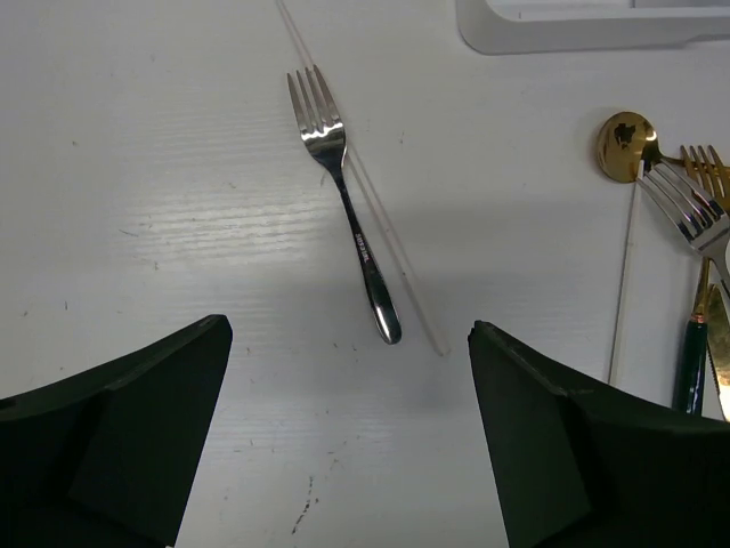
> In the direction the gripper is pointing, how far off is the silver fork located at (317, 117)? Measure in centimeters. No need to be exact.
About 15 cm
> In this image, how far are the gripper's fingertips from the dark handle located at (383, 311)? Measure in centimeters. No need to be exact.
About 12 cm
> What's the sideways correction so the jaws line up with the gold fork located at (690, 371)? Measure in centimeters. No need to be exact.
21 cm right
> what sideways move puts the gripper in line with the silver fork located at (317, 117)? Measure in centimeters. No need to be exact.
2 cm left
